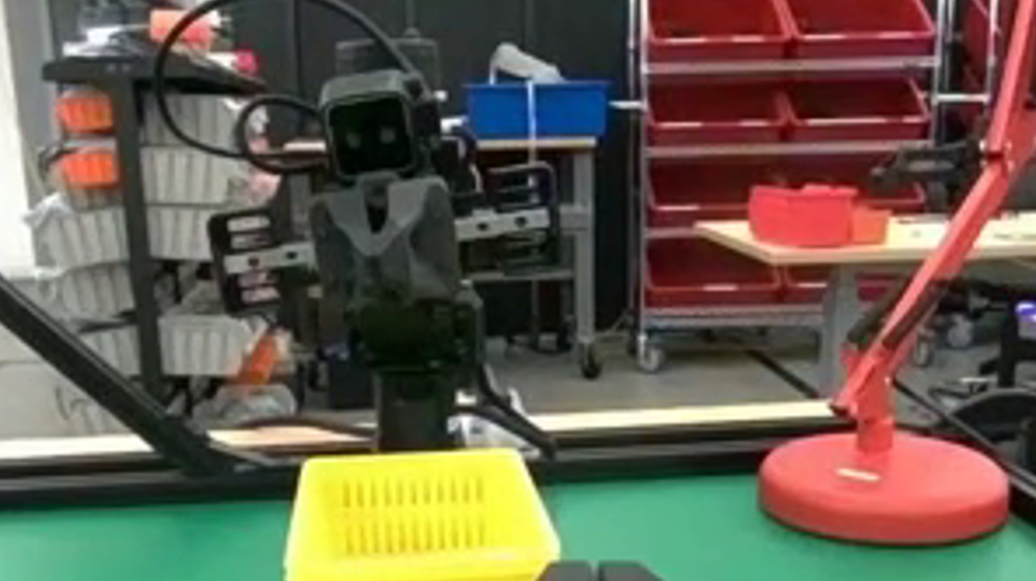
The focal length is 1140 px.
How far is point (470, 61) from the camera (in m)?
4.250
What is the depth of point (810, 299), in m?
4.315
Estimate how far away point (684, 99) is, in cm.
414.5
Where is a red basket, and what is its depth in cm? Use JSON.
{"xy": [852, 22], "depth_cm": 406.5}
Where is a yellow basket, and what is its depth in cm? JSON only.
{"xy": [418, 568], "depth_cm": 45.7}
